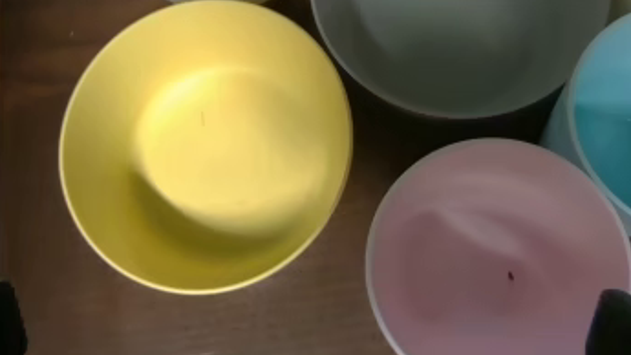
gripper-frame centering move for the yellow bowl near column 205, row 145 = 4.4 cm left, then 5.7 cm down
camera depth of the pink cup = 24.8 cm
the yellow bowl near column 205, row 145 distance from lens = 27.8 cm
